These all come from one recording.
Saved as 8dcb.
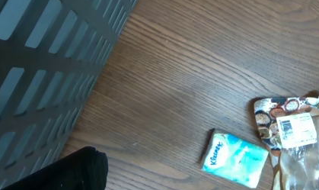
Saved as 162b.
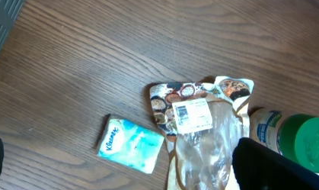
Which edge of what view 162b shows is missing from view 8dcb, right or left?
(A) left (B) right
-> (B) right
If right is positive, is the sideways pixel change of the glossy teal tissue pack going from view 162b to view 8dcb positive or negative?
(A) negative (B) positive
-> (B) positive
